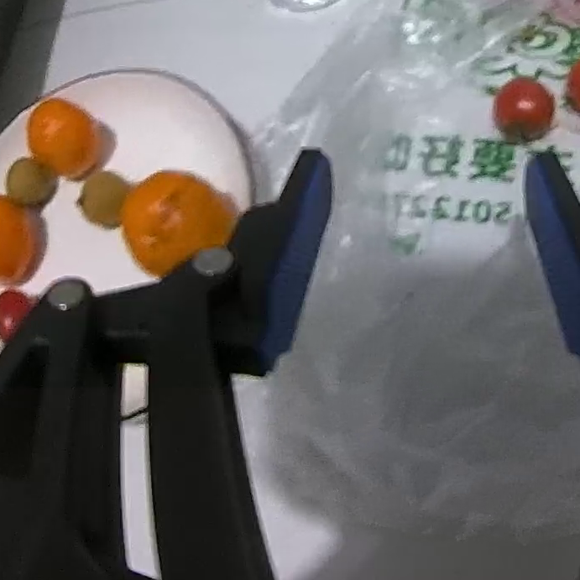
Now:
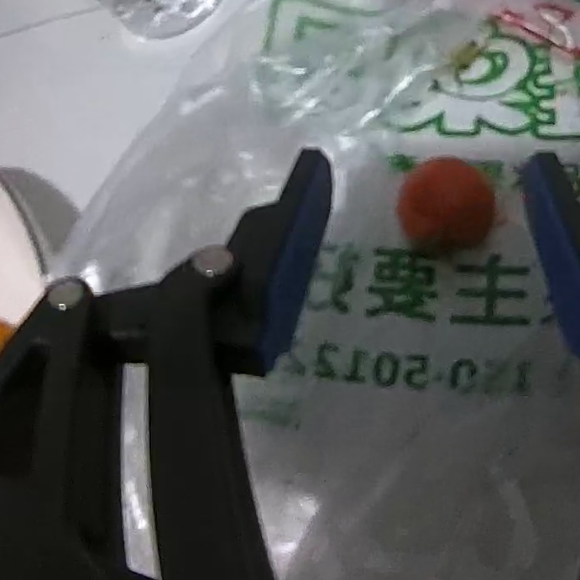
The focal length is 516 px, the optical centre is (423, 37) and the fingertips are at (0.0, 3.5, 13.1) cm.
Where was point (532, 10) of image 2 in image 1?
[574, 5]
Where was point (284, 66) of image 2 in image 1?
[418, 24]
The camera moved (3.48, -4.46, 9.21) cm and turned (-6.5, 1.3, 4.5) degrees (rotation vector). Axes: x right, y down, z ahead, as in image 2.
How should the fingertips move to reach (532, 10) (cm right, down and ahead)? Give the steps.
In image 1: (574, 5)
Lens distortion: small
Without the rotation = (574, 5) rotated by (6.5, -1.3, -4.5) degrees = (558, -65)
Parallax in y = -65 - 10 = -75 px
Pixels from centre = -65 - 37 = -102 px
Depth = (focal length * move down - pixels from centre * move ahead) / parallax = (516 * (-4.46) - (-102) * 9.21) / (-75) = (-2301.36 - (-939.42)) / (-75) = -1361.94 / (-75) = 18.2 cm
Right of the camera = (x - centre x) * depth / focal length = (532 - 423) * 18.2 / 516 = 3.8 cm
Down from the camera = (y - centre y) * depth / focal length = (10 - 37) * 18.2 / 516 = -1.0 cm
Offset = (right, down, depth) - fingertips = (3.8, -1.0, 18.2) - (0.0, 3.5, 13.1) = (3.8, -4.5, 5.1) cm
If I closed now, would that point be between the fingertips? no
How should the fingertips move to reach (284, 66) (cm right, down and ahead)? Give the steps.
In image 1: (418, 24)
Lens distortion: small
Without the rotation = (418, 24) rotated by (6.5, -1.3, -4.5) degrees = (403, -34)
Parallax in x = 403 - 284 = 119 px
Pixels from centre = 403 - 423 = -20 px
Depth = (focal length * move right - pixels from centre * move ahead) / parallax = (516 * 3.48 - (-20) * 9.21) / 119 = (1795.68 - (-184.2)) / 119 = 1979.88 / 119 = 16.6 cm
Right of the camera = (x - centre x) * depth / focal length = (284 - 423) * 16.6 / 516 = -4.5 cm
Down from the camera = (y - centre y) * depth / focal length = (66 - 37) * 16.6 / 516 = 0.9 cm
Offset = (right, down, depth) - fingertips = (-4.5, 0.9, 16.6) - (0.0, 3.5, 13.1) = (-4.5, -2.6, 3.5) cm
If I closed now, would that point be between the fingertips? no
